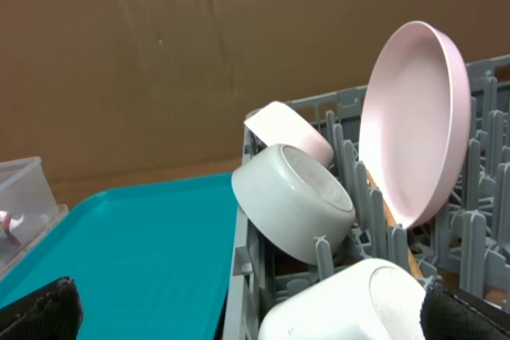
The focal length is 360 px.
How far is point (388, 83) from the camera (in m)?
0.371
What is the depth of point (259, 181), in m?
0.285
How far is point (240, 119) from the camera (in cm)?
63.6
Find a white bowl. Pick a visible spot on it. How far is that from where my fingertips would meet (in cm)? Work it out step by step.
Where the fingertips would meet: pixel (248, 297), depth ≈ 9.5 cm
White bowl: pixel (293, 199), depth ≈ 27.2 cm
Ahead = object depth − fingertip depth = 27.2 − 9.5 = 17.7 cm
Right of the fingertips ≈ 3.3 cm
Down from the fingertips ≈ -1.0 cm
Straight-line distance = √(ahead² + right² + down²) = √(17.7² + 3.3² + (-1.0)²) = 18.0 cm
